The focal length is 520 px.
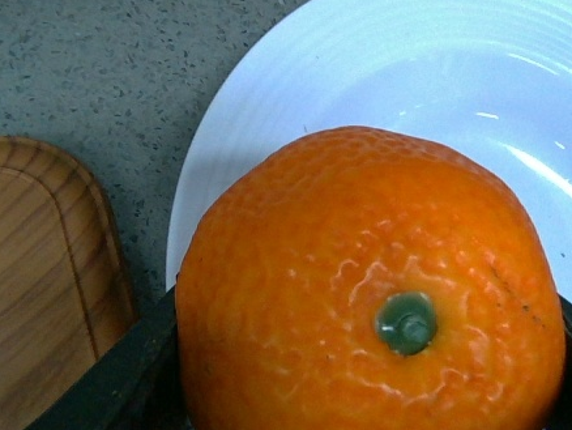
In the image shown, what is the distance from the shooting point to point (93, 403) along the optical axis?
0.227 ft

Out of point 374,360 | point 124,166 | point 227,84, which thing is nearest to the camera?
point 374,360

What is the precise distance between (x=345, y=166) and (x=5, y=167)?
0.128 metres

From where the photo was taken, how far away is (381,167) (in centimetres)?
8.1

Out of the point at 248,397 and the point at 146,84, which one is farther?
the point at 146,84

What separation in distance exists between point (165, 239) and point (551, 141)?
0.497ft

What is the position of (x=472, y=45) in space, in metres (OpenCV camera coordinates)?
(0.068, -0.062, 0.187)

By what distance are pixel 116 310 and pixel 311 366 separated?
0.108 meters

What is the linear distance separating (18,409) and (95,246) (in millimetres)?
51

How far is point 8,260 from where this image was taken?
16.0 centimetres

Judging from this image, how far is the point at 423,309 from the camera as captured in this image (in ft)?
0.233

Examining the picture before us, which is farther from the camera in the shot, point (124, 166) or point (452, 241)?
point (124, 166)

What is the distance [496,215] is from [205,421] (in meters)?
0.055

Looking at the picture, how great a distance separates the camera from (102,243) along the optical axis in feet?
0.549

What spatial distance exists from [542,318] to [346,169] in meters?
0.037

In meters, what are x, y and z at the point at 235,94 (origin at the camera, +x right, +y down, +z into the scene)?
(-0.015, -0.037, 0.159)

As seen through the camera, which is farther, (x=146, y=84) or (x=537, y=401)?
(x=146, y=84)

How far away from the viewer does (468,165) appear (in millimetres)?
87

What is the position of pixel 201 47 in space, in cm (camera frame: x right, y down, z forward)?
(-3.2, -6.4, 19.9)

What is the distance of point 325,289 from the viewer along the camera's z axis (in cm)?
7.2

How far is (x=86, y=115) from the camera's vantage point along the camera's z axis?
0.606ft

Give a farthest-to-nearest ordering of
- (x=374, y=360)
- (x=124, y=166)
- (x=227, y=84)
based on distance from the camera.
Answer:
(x=124, y=166)
(x=227, y=84)
(x=374, y=360)

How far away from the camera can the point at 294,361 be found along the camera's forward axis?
0.071m
